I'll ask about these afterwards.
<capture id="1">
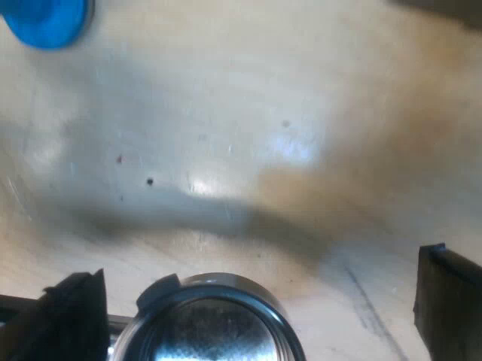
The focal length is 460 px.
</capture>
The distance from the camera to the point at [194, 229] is 262 millimetres.
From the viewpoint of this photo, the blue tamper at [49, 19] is 238 millimetres away.
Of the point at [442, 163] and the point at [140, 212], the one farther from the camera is the point at [140, 212].
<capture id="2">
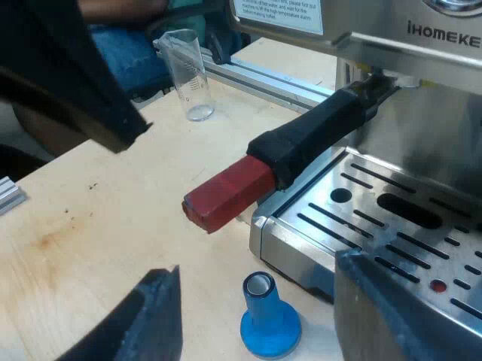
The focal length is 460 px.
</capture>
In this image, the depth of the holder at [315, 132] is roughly 261 millimetres.
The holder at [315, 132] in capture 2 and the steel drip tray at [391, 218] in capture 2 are 156 millimetres apart.
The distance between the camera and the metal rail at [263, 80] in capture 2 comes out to 648 millimetres.
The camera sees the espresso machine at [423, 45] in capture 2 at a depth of 213 millimetres.
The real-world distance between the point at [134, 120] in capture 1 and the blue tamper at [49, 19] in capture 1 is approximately 65 millimetres.
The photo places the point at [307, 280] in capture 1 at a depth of 254 millimetres.
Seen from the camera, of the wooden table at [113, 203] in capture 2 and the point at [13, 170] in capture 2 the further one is the point at [13, 170] in capture 2.
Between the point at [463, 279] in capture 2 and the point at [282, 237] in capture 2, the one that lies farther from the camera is the point at [282, 237] in capture 2.
